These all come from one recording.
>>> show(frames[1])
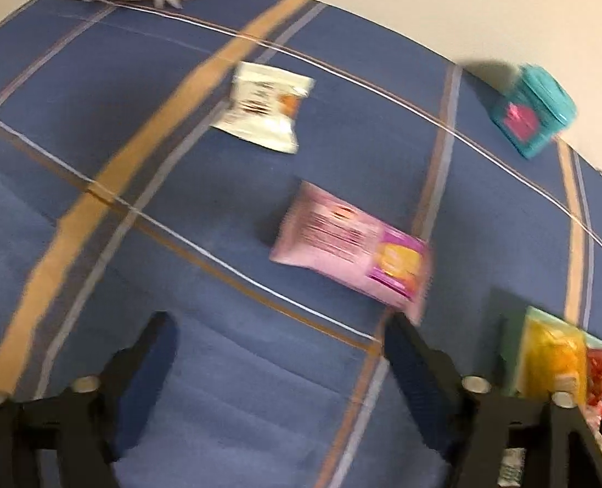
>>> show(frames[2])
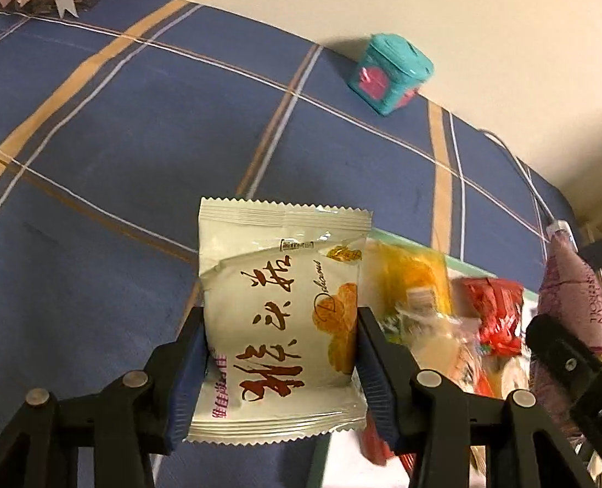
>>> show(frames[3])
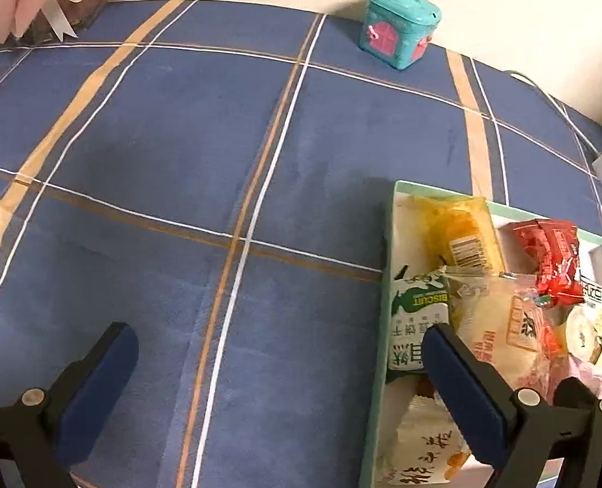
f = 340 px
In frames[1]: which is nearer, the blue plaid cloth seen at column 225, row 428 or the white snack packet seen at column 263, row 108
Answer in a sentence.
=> That's the blue plaid cloth.
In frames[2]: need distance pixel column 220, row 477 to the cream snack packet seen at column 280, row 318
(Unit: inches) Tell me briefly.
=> Approximately 6.3 inches.
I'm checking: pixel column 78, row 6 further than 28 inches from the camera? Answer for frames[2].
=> no
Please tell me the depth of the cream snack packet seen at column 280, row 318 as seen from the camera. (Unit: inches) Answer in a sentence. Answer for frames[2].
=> I'd estimate 4.0 inches.
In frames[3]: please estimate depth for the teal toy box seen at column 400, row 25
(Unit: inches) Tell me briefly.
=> About 12.2 inches.
